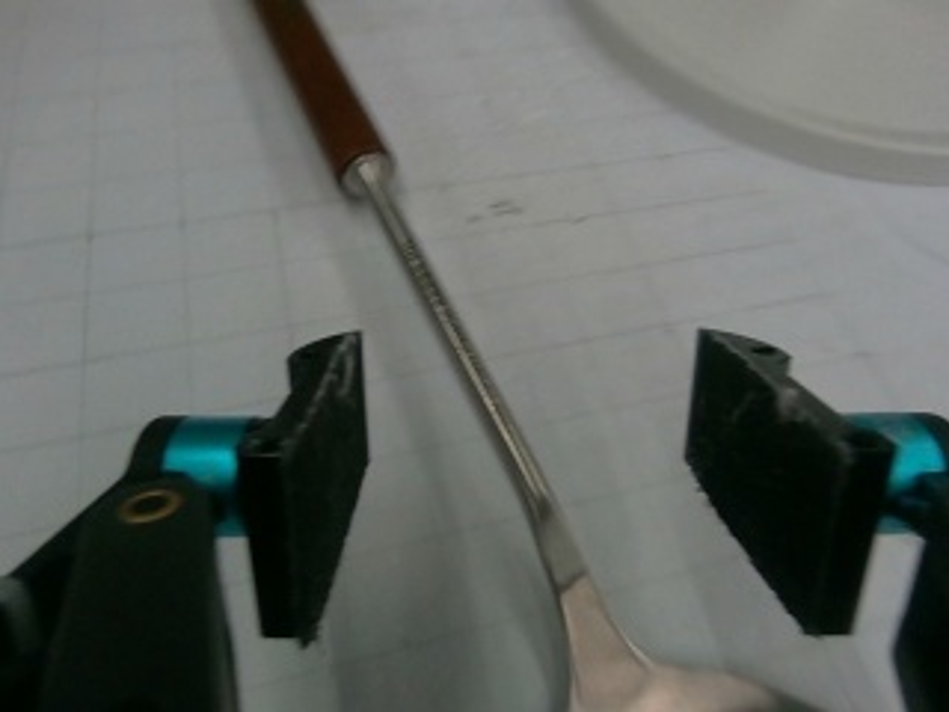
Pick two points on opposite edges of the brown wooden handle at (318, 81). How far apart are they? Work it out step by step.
Real span: about 1.4 cm
Endpoints: (299, 91), (341, 70)
Span in the image = sqrt((341 - 299)^2 + (91 - 70)^2) = 47 px
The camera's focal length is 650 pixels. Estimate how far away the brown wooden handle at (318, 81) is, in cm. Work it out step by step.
Distance = focal length * real span / span in the image = 650 * 1.4 / 47 = 19.4 cm
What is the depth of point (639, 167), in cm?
19.5
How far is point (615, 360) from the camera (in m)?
0.160
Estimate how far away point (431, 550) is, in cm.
13.4
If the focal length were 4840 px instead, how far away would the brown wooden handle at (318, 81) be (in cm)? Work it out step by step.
Distance = focal length * real span / span in the image = 4840 * 1.4 / 47 = 144.2 cm
